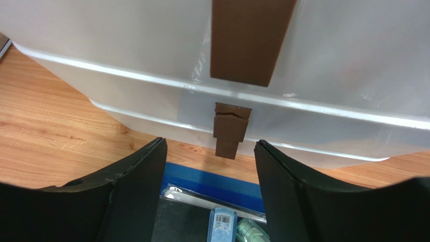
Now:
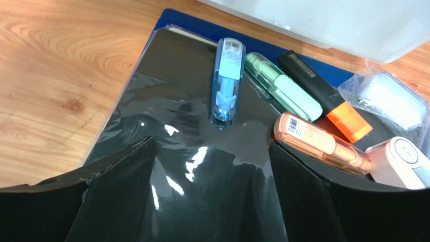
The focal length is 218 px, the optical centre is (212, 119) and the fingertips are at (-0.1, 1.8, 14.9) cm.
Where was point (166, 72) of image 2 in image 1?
out of view
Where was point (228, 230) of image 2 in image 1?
out of view
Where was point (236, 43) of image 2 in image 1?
[227, 215]
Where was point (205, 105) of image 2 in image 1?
out of view
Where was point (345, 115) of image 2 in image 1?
out of view
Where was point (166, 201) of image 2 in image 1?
out of view
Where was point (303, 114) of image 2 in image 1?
out of view
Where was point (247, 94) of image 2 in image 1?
out of view
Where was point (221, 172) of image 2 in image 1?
out of view
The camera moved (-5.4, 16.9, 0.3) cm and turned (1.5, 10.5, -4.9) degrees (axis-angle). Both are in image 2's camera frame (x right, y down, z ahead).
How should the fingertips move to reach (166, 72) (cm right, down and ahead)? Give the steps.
In image 1: out of view, so can't triangulate
Estimated depth ≈ 18.9 cm
Right of the camera = (x - centre x) · depth / focal length = (166 - 212) · 18.9 / 218 = -4.0 cm
Down from the camera = (y - centre y) · depth / focal length = (72 - 119) · 18.9 / 218 = -4.1 cm
Offset = (right, down, depth) - fingertips = (-4.0, -4.1, 18.9) - (-0.1, 1.8, 14.9) = (-3.9, -5.9, 4.0) cm
Would closing now pinch that exact spot? no
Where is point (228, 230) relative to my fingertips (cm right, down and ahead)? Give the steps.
In image 1: out of view, so can't triangulate
Estimated depth ≈ 15.2 cm
Right of the camera = (x - centre x) · depth / focal length = (228 - 212) · 15.2 / 218 = 1.1 cm
Down from the camera = (y - centre y) · depth / focal length = (230 - 119) · 15.2 / 218 = 7.7 cm
Offset = (right, down, depth) - fingertips = (1.1, 7.7, 15.2) - (-0.1, 1.8, 14.9) = (1.2, 5.9, 0.3) cm
Would closing now pinch that exact spot? no
